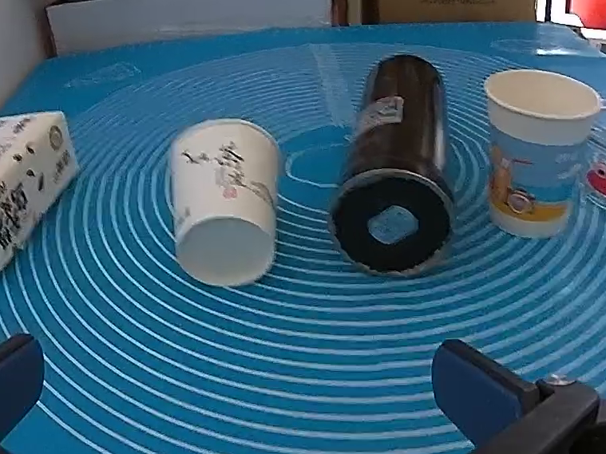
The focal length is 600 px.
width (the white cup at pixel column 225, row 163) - 5.3 cm
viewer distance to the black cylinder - 29.2 cm
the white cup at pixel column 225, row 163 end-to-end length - 9.5 cm
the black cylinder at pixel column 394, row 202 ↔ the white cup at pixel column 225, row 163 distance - 9.2 cm
